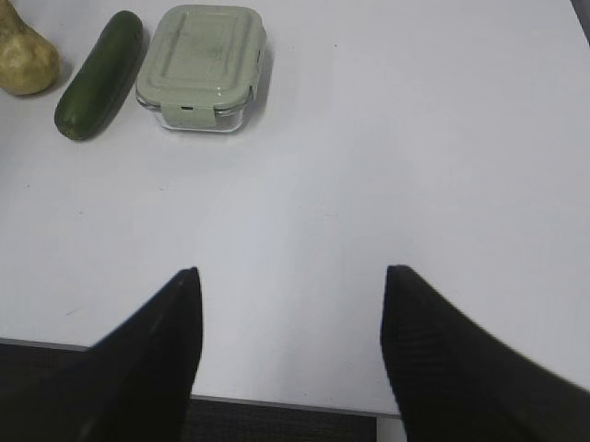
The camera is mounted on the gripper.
what depth is the lunch box at
[centimetres] Number only. -> 39.5
the cucumber broader than 8 centimeters
Yes or no? -> No
Roughly how far is the pear at (23, 55) from the cucumber at (100, 75) in the actual scene? [centimetres] Number only. -> 7.7
